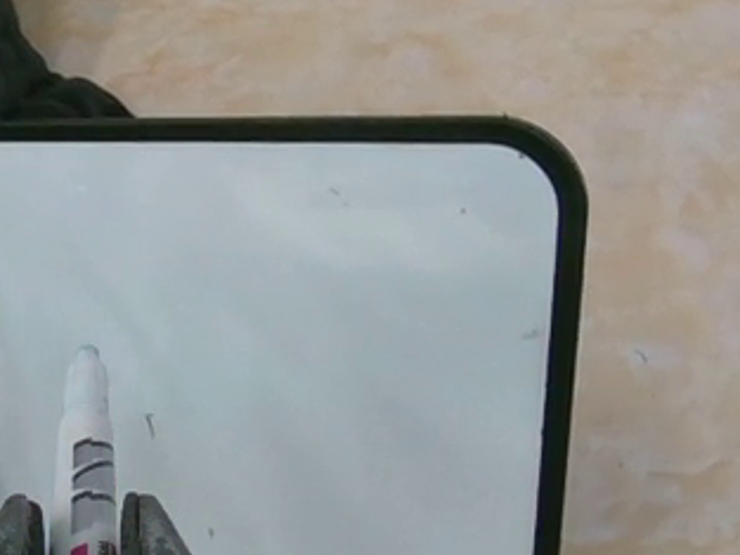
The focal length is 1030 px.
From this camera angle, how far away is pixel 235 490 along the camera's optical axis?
0.927 ft

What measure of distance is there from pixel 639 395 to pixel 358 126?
0.221 metres

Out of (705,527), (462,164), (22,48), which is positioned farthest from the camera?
(22,48)

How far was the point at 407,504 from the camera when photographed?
268mm

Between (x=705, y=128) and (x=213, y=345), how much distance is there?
30.9 cm

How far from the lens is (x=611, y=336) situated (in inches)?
17.33

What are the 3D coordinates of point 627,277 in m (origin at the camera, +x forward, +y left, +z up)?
(0.458, -0.102, -0.001)

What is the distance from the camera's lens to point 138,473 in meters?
0.290

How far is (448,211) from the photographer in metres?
0.243

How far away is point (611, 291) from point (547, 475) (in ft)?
0.690

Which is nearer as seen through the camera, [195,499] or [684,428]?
[195,499]

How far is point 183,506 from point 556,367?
0.368 feet

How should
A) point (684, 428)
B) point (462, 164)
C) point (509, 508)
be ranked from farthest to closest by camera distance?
point (684, 428), point (509, 508), point (462, 164)

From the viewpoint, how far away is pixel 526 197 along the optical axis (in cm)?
23.8

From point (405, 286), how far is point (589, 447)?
0.185m

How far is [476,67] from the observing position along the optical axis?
0.554 meters

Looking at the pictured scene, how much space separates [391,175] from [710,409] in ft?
0.724

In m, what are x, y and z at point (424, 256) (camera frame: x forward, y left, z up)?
(0.248, -0.011, 0.004)

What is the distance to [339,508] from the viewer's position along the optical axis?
27.5cm

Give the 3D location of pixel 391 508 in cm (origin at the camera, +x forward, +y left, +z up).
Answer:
(27.0, -0.5, -6.0)

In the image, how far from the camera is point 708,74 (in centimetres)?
52.8

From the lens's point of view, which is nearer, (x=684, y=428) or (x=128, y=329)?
(x=128, y=329)

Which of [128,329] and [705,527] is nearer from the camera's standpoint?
[128,329]
